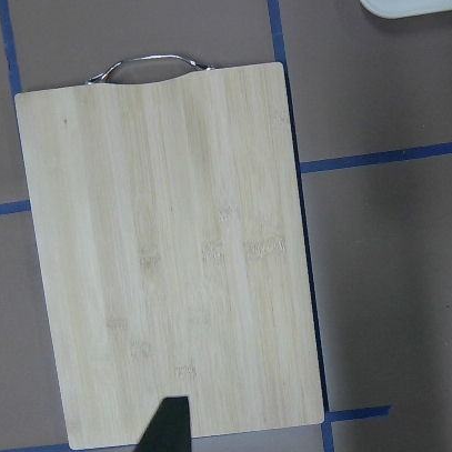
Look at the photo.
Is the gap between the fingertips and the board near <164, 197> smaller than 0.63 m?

yep

